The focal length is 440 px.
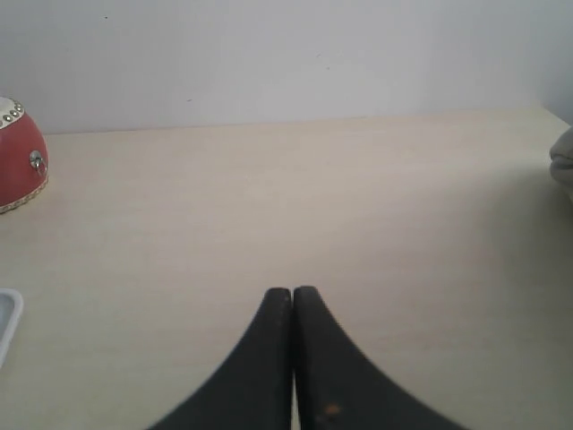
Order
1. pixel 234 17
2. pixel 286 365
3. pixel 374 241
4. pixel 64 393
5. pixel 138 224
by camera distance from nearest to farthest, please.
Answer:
1. pixel 286 365
2. pixel 64 393
3. pixel 374 241
4. pixel 138 224
5. pixel 234 17

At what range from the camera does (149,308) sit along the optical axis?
0.37 metres

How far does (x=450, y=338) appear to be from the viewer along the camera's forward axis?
13.13 inches

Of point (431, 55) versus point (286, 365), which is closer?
point (286, 365)

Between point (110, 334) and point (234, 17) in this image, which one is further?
point (234, 17)

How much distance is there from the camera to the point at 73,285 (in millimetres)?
396

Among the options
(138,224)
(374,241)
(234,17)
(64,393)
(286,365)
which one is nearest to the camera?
(286,365)

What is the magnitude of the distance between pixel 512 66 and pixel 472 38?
0.268 ft

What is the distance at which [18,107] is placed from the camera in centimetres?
49.7

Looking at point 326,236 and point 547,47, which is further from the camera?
point 547,47

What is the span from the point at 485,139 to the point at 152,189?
1.469 feet

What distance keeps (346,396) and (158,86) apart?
2.091 ft

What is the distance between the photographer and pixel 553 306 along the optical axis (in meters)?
0.35

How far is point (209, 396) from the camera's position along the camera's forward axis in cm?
7.0

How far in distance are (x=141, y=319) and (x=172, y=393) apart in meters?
0.08

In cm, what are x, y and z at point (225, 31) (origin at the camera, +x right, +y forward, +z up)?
(-8.2, 60.3, 22.6)

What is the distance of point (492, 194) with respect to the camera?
0.49 meters

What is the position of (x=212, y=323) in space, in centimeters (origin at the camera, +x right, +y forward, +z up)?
(-5.8, 35.2, -10.0)

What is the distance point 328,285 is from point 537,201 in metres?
0.26

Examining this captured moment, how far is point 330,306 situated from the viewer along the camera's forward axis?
36.3 centimetres

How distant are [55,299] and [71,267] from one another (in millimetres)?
42

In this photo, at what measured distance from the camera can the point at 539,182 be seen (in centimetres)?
51.3

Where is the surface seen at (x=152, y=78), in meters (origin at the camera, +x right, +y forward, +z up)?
(-0.191, 0.638, 0.172)
